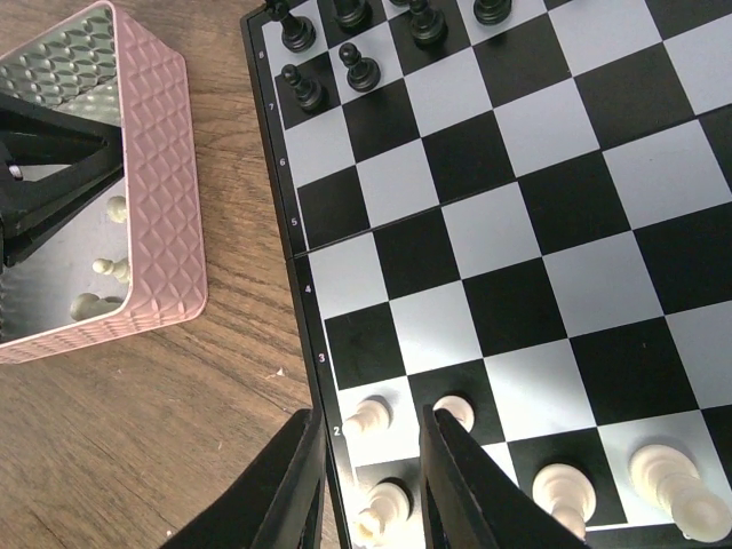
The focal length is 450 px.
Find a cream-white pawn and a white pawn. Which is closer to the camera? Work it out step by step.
Cream-white pawn: at (665, 475), depth ≈ 13.3 cm
White pawn: at (118, 269), depth ≈ 25.0 cm
Compare the depths: 13.3 < 25.0
Closer: cream-white pawn
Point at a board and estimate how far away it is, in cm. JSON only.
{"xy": [504, 220], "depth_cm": 17.6}
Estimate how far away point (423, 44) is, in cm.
19.9
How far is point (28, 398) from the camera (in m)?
0.29
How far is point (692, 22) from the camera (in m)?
0.16
